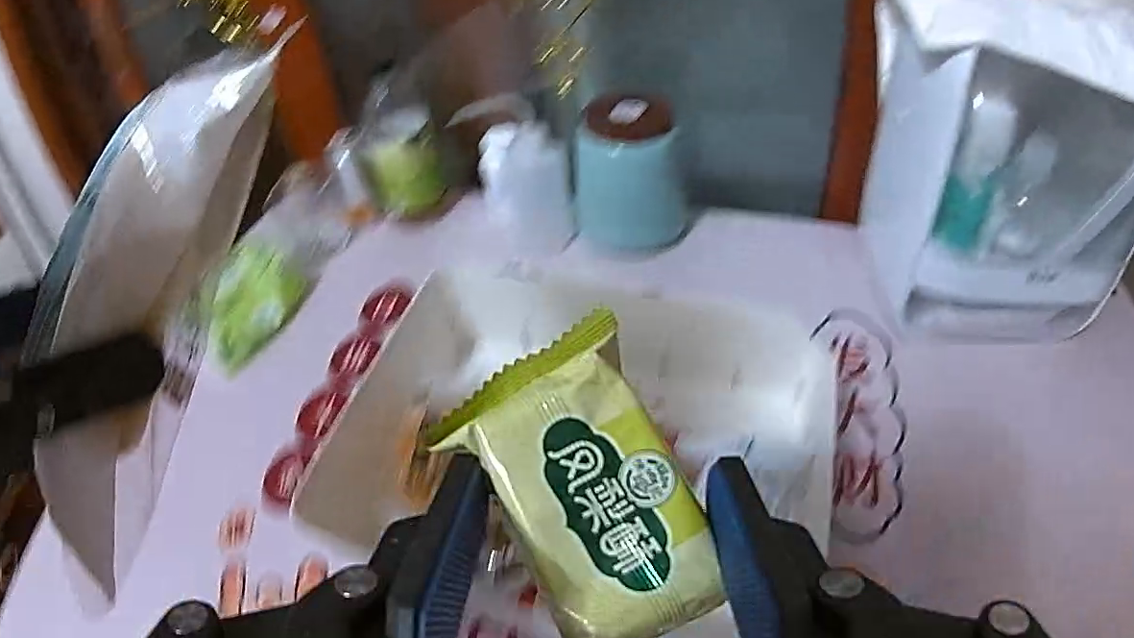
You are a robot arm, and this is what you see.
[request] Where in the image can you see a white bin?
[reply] (787,386)
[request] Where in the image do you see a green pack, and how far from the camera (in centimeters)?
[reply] (605,502), 11.0 centimeters
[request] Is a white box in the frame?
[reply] yes
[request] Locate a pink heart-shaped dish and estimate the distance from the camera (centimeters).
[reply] This image doesn't seem to have a pink heart-shaped dish in it.
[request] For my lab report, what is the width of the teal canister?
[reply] 10.1 centimeters
